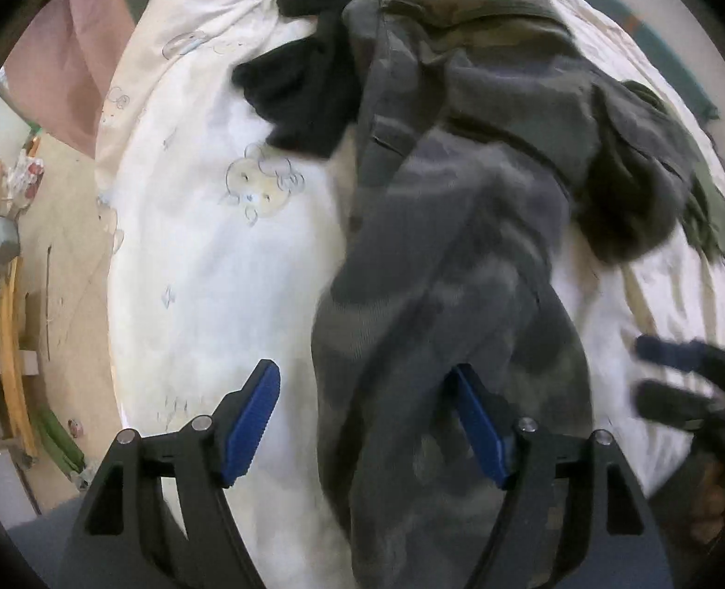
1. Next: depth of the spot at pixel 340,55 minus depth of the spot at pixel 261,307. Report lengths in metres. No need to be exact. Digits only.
0.03
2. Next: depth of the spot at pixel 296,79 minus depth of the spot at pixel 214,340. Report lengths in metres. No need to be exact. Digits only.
0.03
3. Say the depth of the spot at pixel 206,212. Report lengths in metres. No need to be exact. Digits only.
0.18
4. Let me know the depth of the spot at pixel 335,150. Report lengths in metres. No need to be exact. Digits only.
0.19
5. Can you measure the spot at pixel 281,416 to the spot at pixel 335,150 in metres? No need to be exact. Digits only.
0.19
